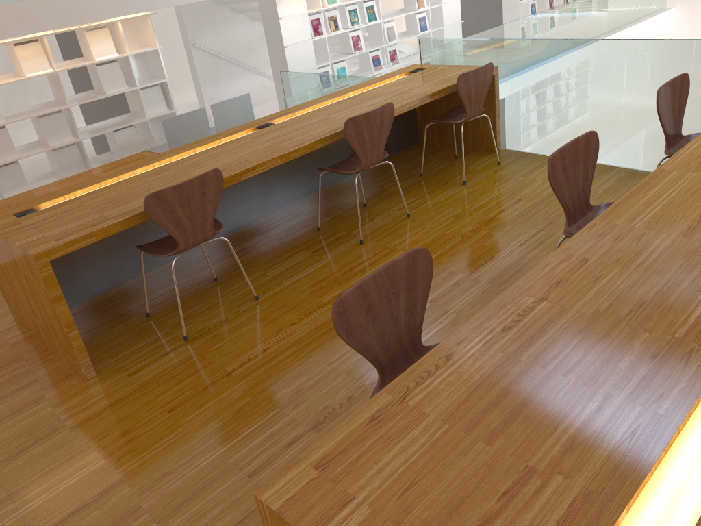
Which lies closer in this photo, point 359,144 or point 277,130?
point 359,144

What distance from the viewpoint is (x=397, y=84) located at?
13.4ft

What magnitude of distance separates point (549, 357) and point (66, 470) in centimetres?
170

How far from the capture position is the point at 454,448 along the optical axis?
1135mm

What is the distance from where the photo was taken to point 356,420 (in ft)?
4.07

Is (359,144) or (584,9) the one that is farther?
(584,9)

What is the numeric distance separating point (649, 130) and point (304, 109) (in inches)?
82.0

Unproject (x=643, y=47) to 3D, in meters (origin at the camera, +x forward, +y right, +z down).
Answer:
(3.43, 1.65, -1.21)

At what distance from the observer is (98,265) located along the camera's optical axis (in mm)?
3245

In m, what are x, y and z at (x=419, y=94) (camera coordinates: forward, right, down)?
(3.75, 0.42, -1.04)

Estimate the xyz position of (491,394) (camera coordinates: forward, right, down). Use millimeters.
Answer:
(1250, 291, 271)

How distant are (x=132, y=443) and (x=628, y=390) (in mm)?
1703

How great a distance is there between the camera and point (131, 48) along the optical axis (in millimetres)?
6472

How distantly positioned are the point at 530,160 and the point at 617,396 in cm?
321

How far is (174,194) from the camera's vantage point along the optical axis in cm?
253

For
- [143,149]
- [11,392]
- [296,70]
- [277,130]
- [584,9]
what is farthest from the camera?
[584,9]

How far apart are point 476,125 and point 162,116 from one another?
13.0 feet

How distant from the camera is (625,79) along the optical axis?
3571mm

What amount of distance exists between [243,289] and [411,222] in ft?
3.50

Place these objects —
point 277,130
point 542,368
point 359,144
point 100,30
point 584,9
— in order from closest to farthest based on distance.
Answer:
point 542,368
point 359,144
point 277,130
point 100,30
point 584,9

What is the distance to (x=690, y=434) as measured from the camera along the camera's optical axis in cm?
111

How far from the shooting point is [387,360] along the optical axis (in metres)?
1.66
